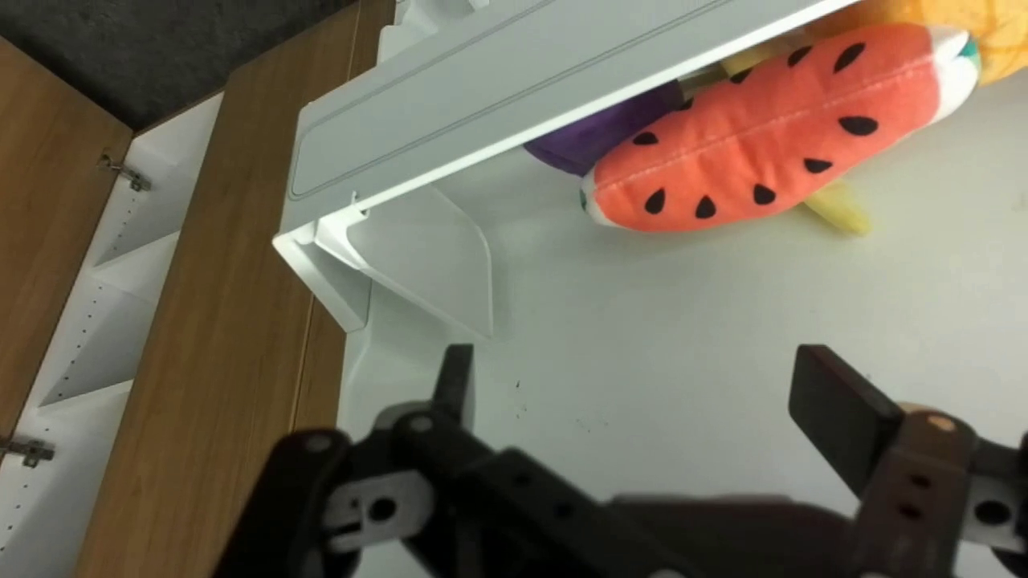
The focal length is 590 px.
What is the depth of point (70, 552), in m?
0.986
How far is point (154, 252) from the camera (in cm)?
118.4
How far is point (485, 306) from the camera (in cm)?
36.6
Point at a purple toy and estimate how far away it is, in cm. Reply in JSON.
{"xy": [582, 143], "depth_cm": 25.8}
